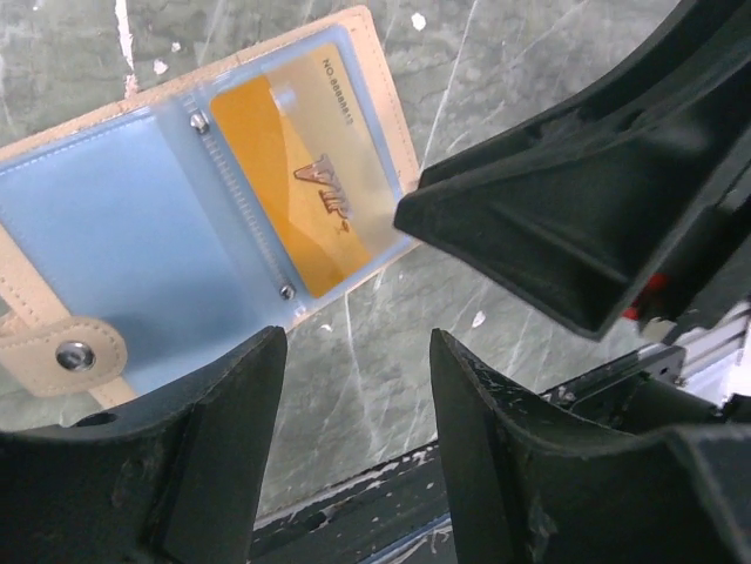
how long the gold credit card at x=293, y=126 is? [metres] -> 0.089 meters.
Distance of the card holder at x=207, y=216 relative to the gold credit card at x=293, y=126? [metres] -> 0.048 meters.
